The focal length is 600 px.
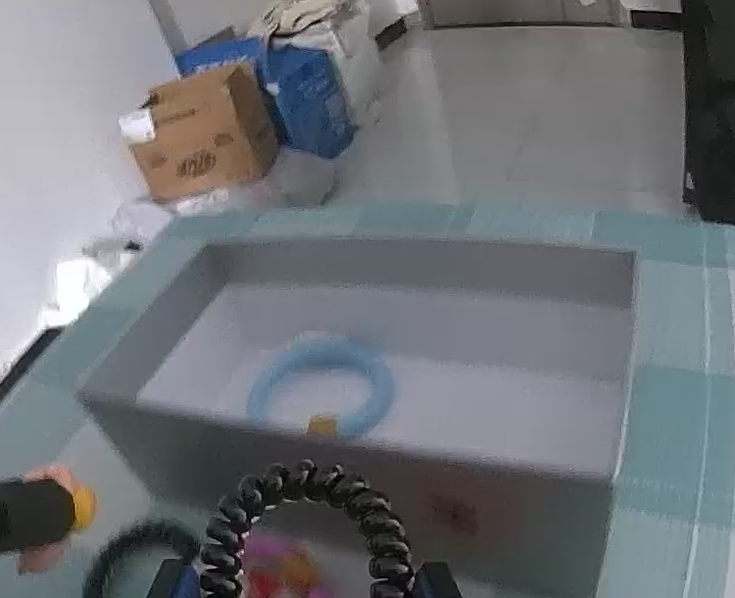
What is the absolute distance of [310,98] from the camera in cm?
140.8

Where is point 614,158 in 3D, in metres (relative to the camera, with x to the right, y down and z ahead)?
(0.555, -0.335, 1.265)

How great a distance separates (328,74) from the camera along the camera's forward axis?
1475mm

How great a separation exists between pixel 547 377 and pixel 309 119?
1291 mm

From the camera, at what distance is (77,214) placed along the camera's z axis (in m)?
1.155

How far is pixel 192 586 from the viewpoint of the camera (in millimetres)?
101

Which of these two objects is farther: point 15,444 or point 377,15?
point 377,15

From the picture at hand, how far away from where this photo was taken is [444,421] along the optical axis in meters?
0.227

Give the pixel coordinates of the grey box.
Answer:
[400, 490]

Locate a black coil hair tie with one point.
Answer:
(306,593)

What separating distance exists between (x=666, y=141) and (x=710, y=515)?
1.352 m

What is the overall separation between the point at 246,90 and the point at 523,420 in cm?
113.7

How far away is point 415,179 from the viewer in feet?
4.433

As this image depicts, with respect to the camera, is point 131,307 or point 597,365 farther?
point 131,307

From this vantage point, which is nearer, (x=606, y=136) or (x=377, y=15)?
(x=606, y=136)

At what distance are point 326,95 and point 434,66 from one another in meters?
0.706

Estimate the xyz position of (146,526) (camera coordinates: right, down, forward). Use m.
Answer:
(-0.086, 0.086, 0.211)

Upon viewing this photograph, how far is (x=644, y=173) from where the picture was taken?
1.193 m

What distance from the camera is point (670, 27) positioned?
203.2 cm
